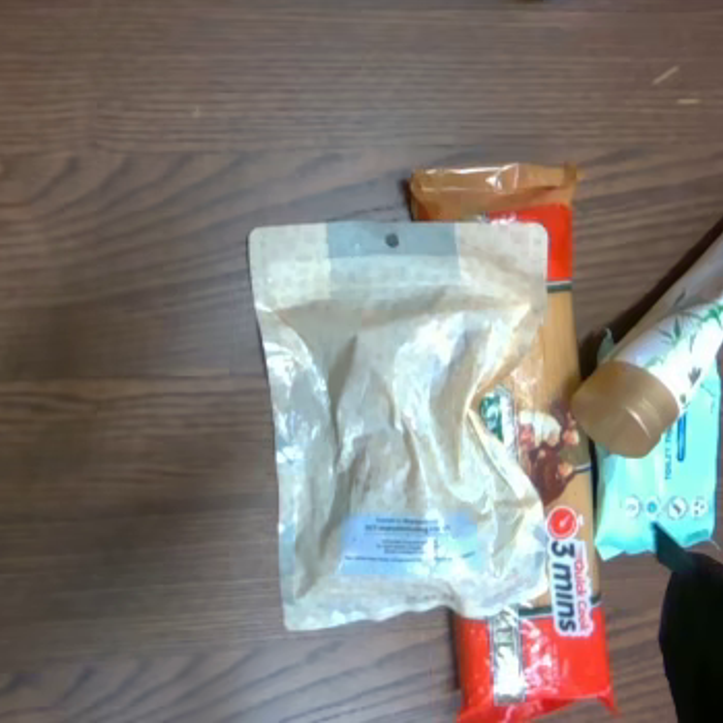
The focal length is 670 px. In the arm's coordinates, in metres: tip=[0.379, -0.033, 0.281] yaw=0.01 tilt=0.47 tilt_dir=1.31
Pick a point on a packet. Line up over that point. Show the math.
Packet: pixel (399, 306)
Going straight down, the gripper lands at: (229, 408)
Error right in the picture: about 0.088 m
Error up in the picture: about 0.057 m
Picture right, in the arm's axes = (cos(yaw), sin(yaw)) = (cos(0.01), sin(0.01)) = (1.000, 0.010)
Picture up, in the arm's axes = (-sin(yaw), cos(yaw)) = (-0.010, 1.000)
Move = error right * picture right + error up * picture up = 0.088 * (1.000, 0.010) + 0.057 * (-0.010, 1.000) = (0.087, 0.058) m
Target = tip + move = (0.379, -0.033) + (0.087, 0.058) = (0.466, 0.025) m
Length of the move = sqrt(0.087^2 + 0.058^2) = 0.105 m
Lined up before moving (within 0.02 m)? 0.105 >= 0.02, so no
